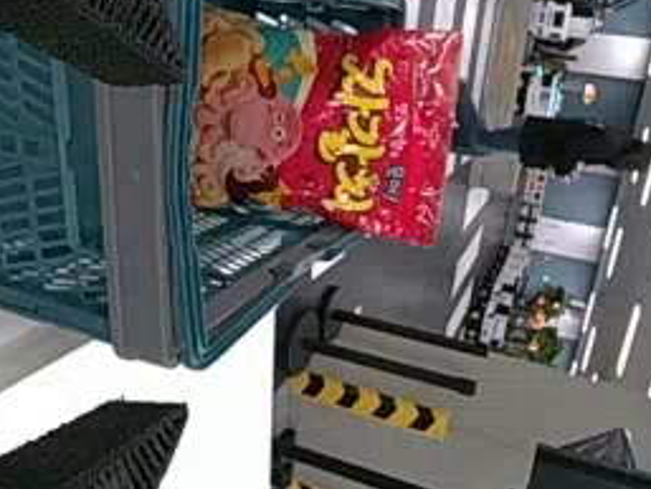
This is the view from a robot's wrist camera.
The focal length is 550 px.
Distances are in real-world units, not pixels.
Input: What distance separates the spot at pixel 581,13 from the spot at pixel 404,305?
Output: Approximately 21.6 feet
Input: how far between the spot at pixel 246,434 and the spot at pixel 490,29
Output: Approximately 19.0 feet
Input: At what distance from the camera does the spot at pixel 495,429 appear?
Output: Approximately 8.2 feet
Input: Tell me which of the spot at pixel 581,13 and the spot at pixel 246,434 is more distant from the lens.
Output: The spot at pixel 581,13
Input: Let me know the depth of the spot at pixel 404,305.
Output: Approximately 15.5 feet
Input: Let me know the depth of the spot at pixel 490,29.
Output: Approximately 18.4 feet
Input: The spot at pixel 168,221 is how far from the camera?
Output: Approximately 0.8 feet
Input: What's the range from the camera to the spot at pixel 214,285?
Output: Approximately 1.2 feet
